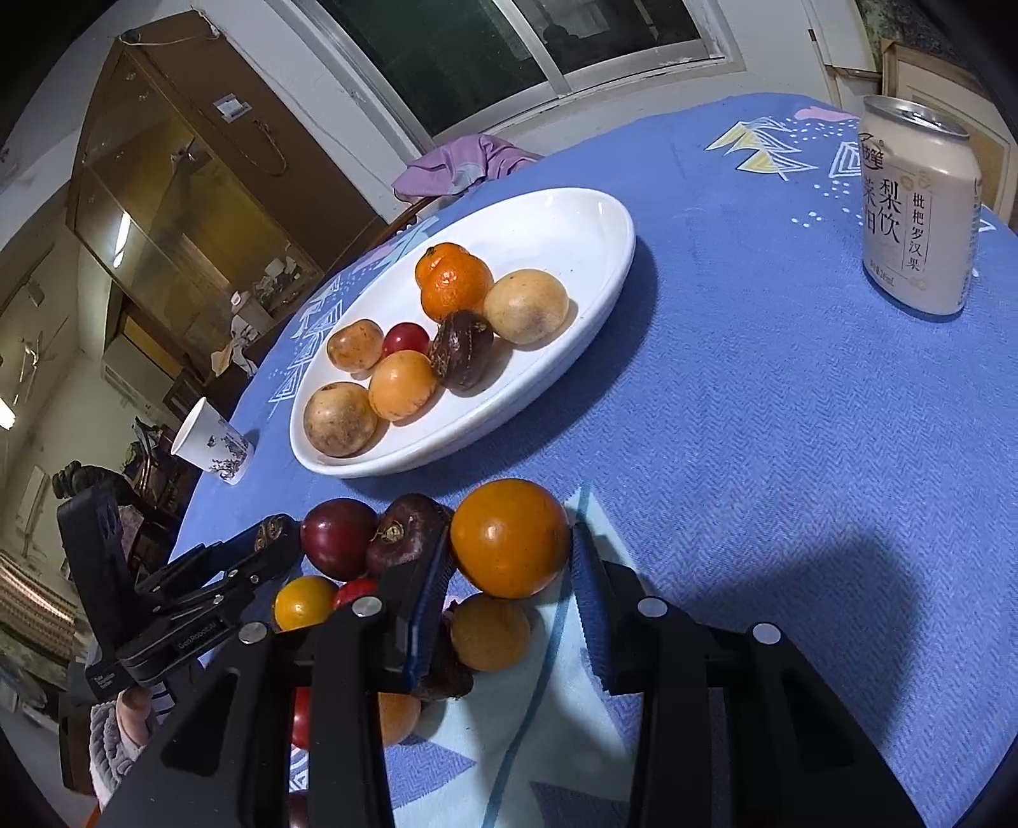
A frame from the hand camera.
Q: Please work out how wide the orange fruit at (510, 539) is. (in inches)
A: Something like 1.4 in.
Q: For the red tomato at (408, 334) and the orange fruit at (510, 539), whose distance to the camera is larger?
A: The red tomato is the more distant one.
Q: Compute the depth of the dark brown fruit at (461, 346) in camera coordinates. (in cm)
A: Roughly 18.2 cm from the viewpoint.
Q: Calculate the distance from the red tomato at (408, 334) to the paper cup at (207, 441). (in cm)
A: Roughly 26.9 cm in a straight line.
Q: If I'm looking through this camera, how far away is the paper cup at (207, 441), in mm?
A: Its depth is about 310 mm.
